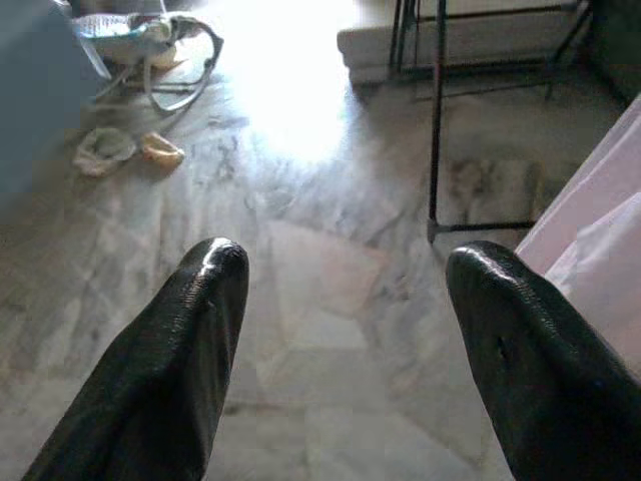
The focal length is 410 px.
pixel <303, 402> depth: 72.9 centimeters
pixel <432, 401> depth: 70.7 centimeters
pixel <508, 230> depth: 91.3 centimeters
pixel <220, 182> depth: 113.1 centimeters
